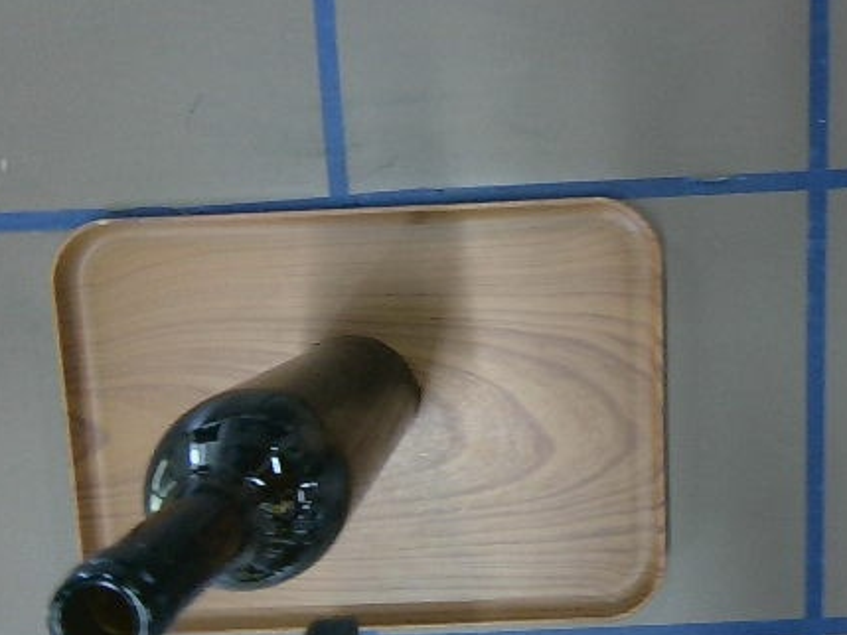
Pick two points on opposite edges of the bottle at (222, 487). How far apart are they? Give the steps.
True span: about 6.8 cm
Endpoints: (185, 415), (273, 585)
Span in the image = sqrt((273 - 185)^2 + (585 - 415)^2) = 191 px
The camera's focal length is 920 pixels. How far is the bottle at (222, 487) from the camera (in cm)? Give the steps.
Distance from the camera = focal length * true span / span in the image = 920 * 6.8 / 191 = 32.8 cm
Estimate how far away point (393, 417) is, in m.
0.428
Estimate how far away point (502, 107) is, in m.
0.466
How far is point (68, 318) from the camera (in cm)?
47.8
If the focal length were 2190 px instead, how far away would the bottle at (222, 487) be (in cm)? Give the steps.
Distance from the camera = focal length * true span / span in the image = 2190 * 6.8 / 191 = 78.0 cm
